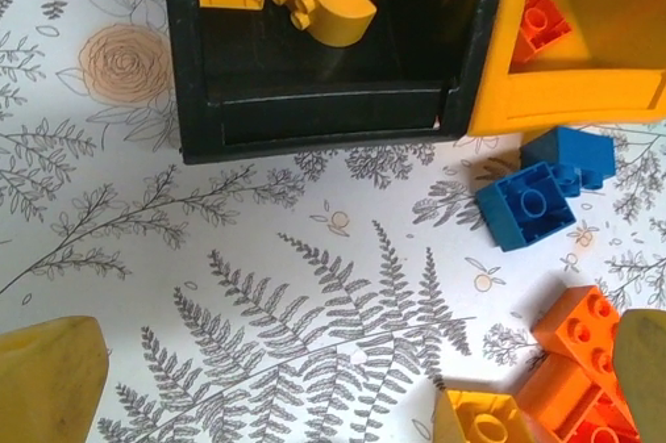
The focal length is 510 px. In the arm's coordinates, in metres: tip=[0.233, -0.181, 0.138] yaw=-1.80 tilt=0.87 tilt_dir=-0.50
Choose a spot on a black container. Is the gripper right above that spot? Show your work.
Black container: pixel (320, 115)
Going straight down, the gripper lands at: (266, 344)
Error right in the picture ≈ 0.011 m
Error up in the picture ≈ 0.083 m
Picture right, in the arm's axes = (cos(yaw), sin(yaw)) = (cos(-1.80), sin(-1.80)) = (-0.227, -0.974)
Picture up, in the arm's axes = (-sin(yaw), cos(yaw)) = (0.974, -0.227)
Move = error right × picture right + error up × picture up = 0.011 × (-0.227, -0.974) + 0.083 × (0.974, -0.227) = (0.078, -0.030) m
Target = tip + move = (0.233, -0.181) + (0.078, -0.030) = (0.311, -0.211) m
Length of the move = √(0.078² + (-0.030)²) = 0.084 m
Lined up (within 0.02 m)? 0.084 ≥ 0.02, so no
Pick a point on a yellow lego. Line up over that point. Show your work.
Yellow lego: pixel (490, 431)
Going straight down, the gripper lands at: (266, 344)
Error right in the picture ≈ 0.087 m
Error up in the picture ≈ -0.033 m
Picture right, in the arm's axes = (cos(yaw), sin(yaw)) = (cos(-1.80), sin(-1.80)) = (-0.227, -0.974)
Picture up, in the arm's axes = (-sin(yaw), cos(yaw)) = (0.974, -0.227)
Move = error right × picture right + error up × picture up = 0.087 × (-0.227, -0.974) + (-0.033) × (0.974, -0.227) = (-0.052, -0.077) m
Target = tip + move = (0.233, -0.181) + (-0.052, -0.077) = (0.181, -0.258) m
Length of the move = √((-0.052)² + (-0.077)²) = 0.093 m
Lined up before the move (within 0.02 m)? 0.093 ≥ 0.02, so no
